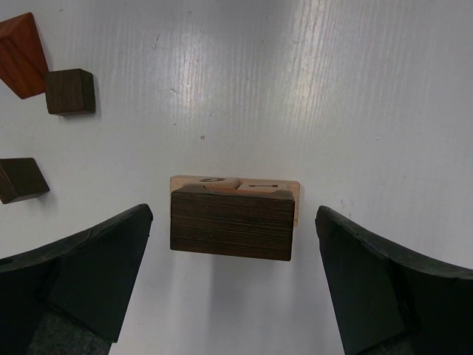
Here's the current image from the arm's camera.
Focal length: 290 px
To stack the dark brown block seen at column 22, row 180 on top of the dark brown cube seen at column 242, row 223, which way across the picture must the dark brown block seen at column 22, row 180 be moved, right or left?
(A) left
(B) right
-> B
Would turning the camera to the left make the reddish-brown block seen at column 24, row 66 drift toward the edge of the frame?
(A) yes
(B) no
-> B
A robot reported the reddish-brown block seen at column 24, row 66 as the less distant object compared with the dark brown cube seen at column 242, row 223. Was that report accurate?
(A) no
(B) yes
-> A
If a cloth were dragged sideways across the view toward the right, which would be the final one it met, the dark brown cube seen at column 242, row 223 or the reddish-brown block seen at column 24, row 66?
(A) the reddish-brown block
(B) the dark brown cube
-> B
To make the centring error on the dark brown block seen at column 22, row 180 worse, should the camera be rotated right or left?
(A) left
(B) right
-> B
